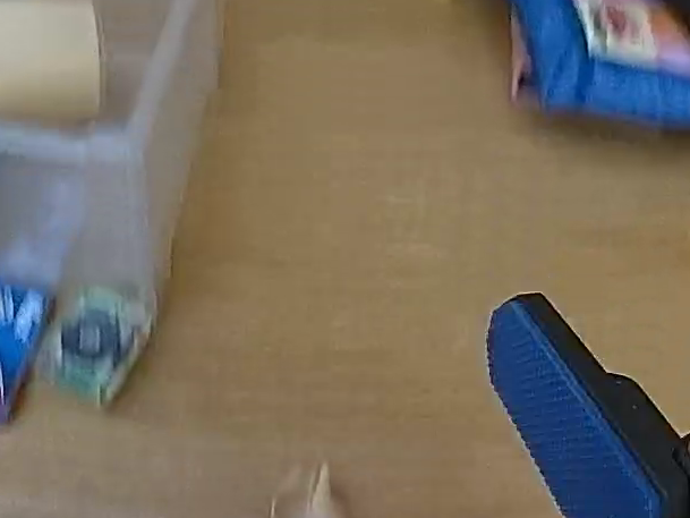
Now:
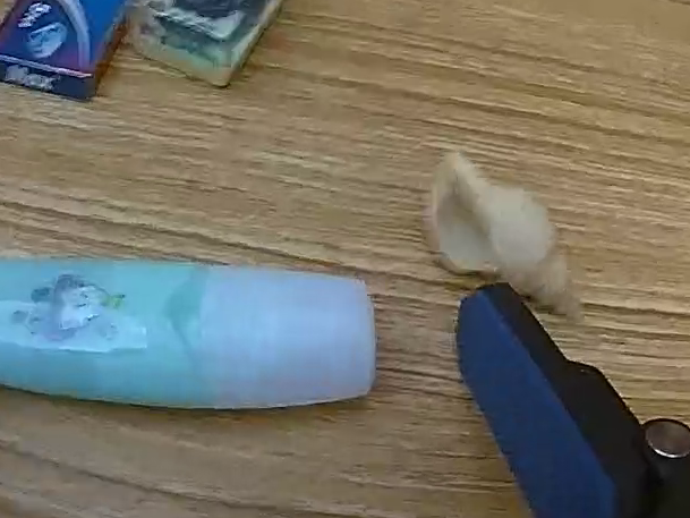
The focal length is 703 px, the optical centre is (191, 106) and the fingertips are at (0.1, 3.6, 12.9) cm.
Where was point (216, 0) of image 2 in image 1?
[95, 346]
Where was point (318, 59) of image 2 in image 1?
[179, 378]
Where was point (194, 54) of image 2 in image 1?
[82, 388]
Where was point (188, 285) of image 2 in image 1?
out of view
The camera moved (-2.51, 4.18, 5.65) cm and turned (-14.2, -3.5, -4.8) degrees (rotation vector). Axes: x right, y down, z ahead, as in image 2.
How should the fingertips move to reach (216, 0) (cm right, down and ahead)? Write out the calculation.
In image 1: (95, 346)
Lens distortion: too large to triangulate
Depth ≈ 15.4 cm
Right of the camera = (x − centre x) × depth ÷ focal length = (216 − 191) × 15.4 ÷ 703 = 0.5 cm
Down from the camera = (y − centre y) × depth ÷ focal length = (0 − 106) × 15.4 ÷ 703 = -2.3 cm
From the fingertips = (right, down, depth) − fingertips = (0.5, -2.3, 15.4) − (0.1, 3.6, 12.9) = (0.4, -5.9, 2.5) cm
Would the fingertips close on that exact spot? no
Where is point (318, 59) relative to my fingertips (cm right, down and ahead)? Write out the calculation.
In image 1: (179, 378)
Lens distortion: too large to triangulate
Depth ≈ 15.9 cm
Right of the camera = (x − centre x) × depth ÷ focal length = (318 − 191) × 15.9 ÷ 703 = 2.9 cm
Down from the camera = (y − centre y) × depth ÷ focal length = (59 − 106) × 15.9 ÷ 703 = -1.1 cm
From the fingertips = (right, down, depth) − fingertips = (2.9, -1.1, 15.9) − (0.1, 3.6, 12.9) = (2.8, -4.7, 3.0) cm
Would the fingertips close on that exact spot? no
